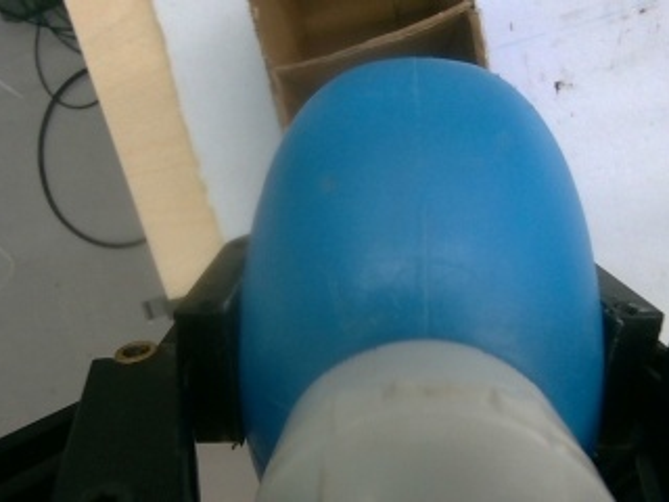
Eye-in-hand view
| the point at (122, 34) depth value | 16.2 inches. |
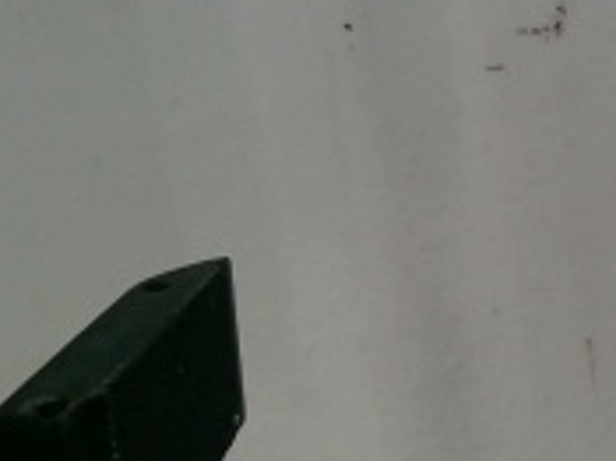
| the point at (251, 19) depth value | 8.2 inches. |
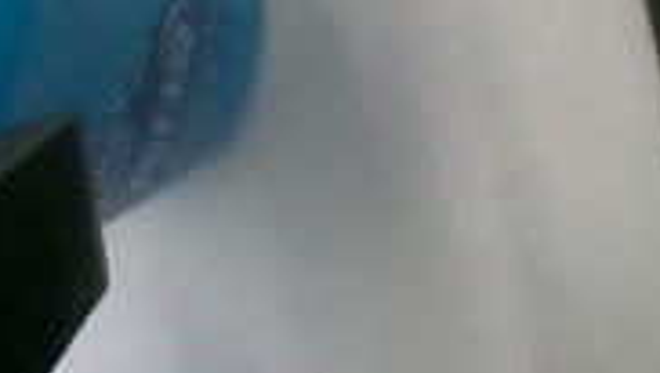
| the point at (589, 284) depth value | 10.6 inches. |
